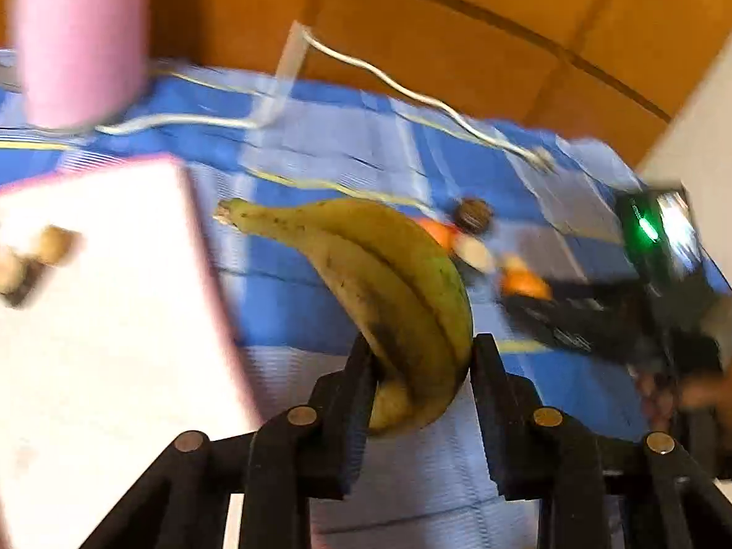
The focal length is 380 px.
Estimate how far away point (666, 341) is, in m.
0.170
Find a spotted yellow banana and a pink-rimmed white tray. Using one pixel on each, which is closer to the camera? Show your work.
Spotted yellow banana: pixel (389, 282), depth: about 9.7 cm
Pink-rimmed white tray: pixel (98, 307), depth: about 16.3 cm
Comparison: 9.7 < 16.3
Closer to the camera: spotted yellow banana
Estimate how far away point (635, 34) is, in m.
0.515
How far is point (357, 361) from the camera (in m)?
0.099
